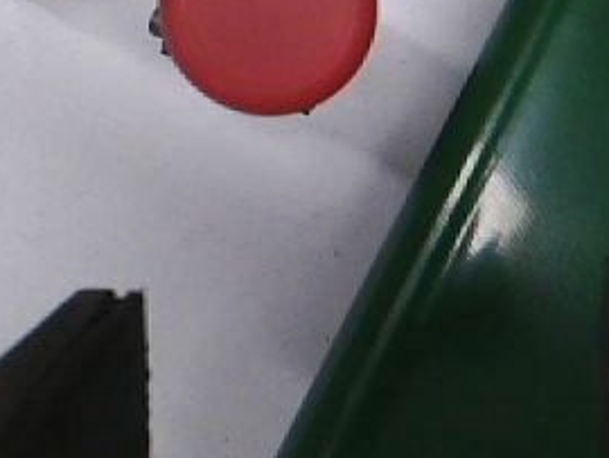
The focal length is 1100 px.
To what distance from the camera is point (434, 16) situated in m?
0.268

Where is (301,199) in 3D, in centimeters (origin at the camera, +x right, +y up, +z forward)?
(-0.1, 0.7, 27.0)

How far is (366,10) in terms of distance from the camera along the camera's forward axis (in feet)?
0.630

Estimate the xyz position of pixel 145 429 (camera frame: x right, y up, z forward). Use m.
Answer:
(-0.017, -0.021, 0.122)

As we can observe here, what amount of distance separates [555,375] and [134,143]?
0.116m

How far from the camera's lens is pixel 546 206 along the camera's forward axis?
7.98 inches

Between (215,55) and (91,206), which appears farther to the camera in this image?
(91,206)

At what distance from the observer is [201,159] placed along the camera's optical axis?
268 mm

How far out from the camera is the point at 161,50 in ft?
0.867

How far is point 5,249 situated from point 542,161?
13.2 centimetres

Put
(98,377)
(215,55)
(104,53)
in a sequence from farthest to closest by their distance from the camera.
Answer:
(104,53) → (215,55) → (98,377)

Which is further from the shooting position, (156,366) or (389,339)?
(156,366)

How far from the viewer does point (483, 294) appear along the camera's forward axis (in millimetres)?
204

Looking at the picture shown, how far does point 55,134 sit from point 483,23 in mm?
107

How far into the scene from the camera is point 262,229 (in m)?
0.271

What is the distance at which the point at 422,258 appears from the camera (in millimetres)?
205

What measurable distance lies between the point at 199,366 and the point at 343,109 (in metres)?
0.071

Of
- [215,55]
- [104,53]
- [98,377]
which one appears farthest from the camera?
[104,53]

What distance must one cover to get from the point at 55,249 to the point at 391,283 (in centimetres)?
9.7

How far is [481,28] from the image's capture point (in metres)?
0.269

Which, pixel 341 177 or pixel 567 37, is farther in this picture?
pixel 341 177

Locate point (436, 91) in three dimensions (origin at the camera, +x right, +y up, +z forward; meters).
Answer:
(0.033, 0.034, 0.270)

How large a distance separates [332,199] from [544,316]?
0.079 m
